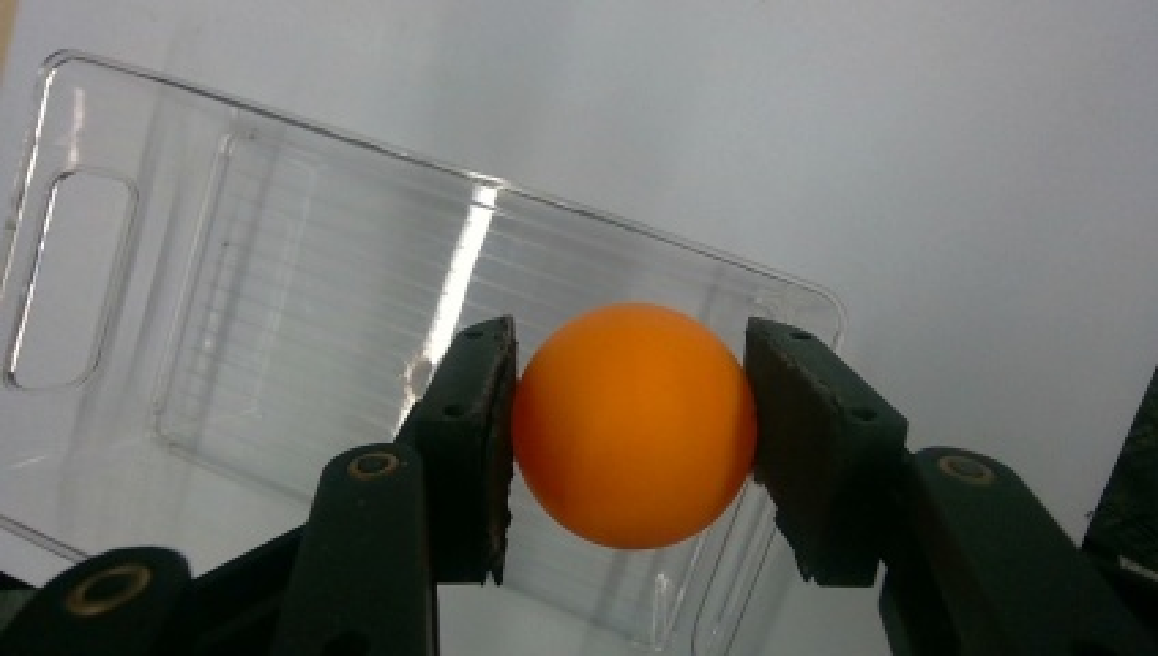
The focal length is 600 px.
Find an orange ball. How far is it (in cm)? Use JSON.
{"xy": [632, 425], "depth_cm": 7.7}
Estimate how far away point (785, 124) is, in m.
0.23
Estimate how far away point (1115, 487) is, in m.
0.22
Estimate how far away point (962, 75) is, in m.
0.22
